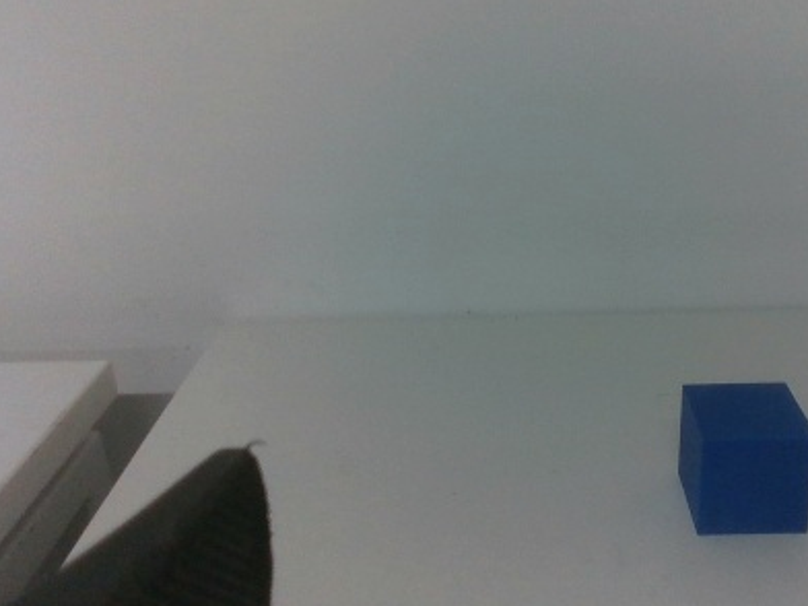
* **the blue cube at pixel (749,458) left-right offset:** Right 9.8 cm.
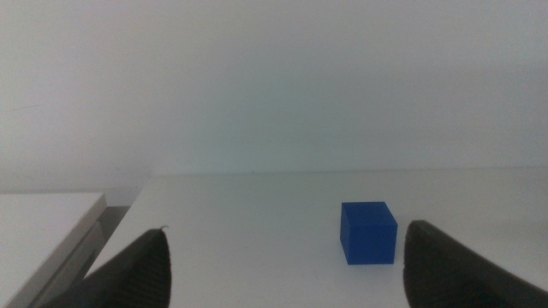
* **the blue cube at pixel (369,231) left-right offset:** Right 9.8 cm.
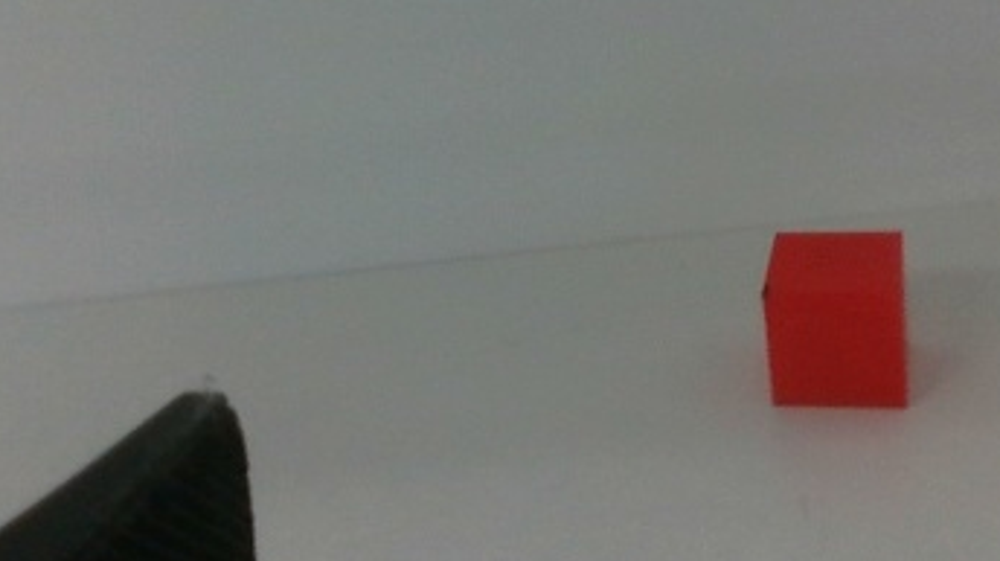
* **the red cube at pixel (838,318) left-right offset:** Right 8.7 cm.
